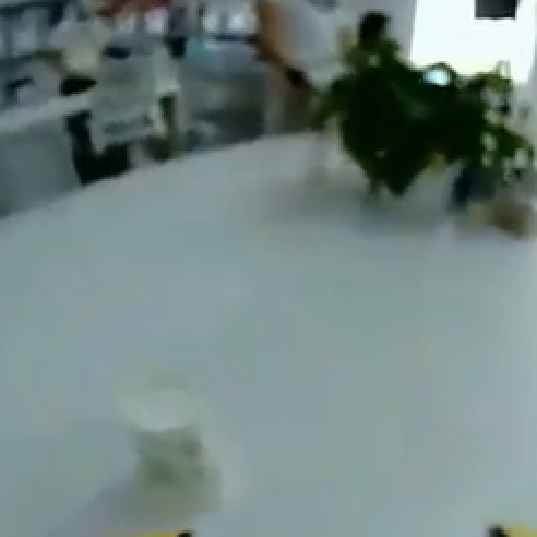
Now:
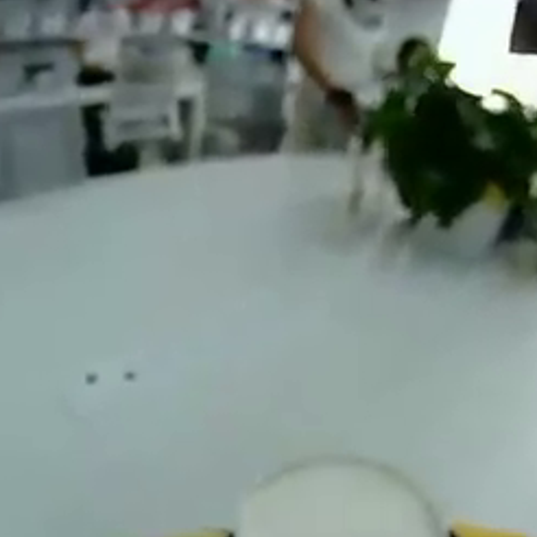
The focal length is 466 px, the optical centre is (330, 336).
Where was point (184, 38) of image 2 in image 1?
[161, 36]
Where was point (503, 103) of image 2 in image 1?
[443, 75]
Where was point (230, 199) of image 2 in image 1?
[209, 191]
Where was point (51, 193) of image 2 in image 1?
[48, 204]
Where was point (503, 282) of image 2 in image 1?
[464, 240]
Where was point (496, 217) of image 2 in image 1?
[442, 180]
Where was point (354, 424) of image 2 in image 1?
[310, 365]
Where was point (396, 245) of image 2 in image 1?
[364, 216]
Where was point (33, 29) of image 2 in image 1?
[8, 47]
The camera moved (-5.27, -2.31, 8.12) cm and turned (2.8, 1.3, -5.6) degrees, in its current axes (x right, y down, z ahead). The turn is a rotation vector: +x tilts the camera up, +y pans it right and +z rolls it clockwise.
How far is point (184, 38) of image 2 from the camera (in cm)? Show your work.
Match in image 1: (161, 36)
Lens distortion: too large to triangulate
Depth by eye ≈ 386.6 cm
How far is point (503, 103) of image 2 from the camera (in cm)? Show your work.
Match in image 1: (443, 75)
Lens distortion: too large to triangulate
Depth by eye ≈ 59.9 cm
